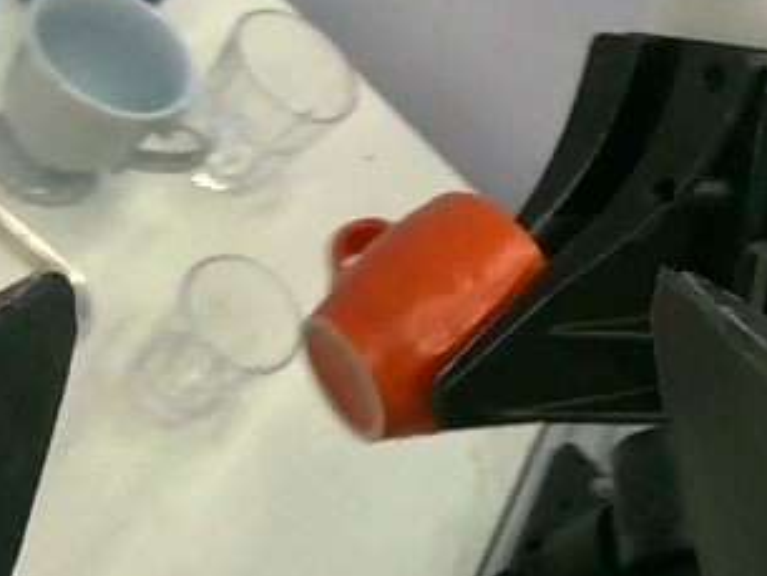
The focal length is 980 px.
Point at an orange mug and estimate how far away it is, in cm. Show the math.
Location: (423, 280)
Edges: (335, 409), (474, 197)
Apparent size = sqrt((474 - 335)^2 + (409 - 197)^2) = 254 px
Actual size ≈ 6.9 cm
Depth = focal length * actual size / apparent size = 980 * 6.9 / 254 = 26.6 cm
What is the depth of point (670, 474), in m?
0.488
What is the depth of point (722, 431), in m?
0.120
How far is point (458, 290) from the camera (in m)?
0.254
